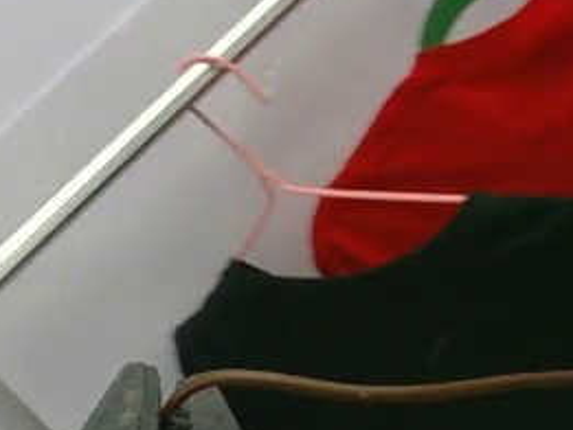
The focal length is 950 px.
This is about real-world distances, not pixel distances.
point 159,424 distance from point 429,290:
48cm
point 323,327 or point 132,227 farther away:
point 132,227
distance from camera to point 481,424:
63cm
point 159,424-point 209,224 closer to camera:
point 159,424
point 418,163 camera distance:
72cm
camera-to-point 429,290 distance:
59cm
distance from point 209,224 to point 418,163:
18cm
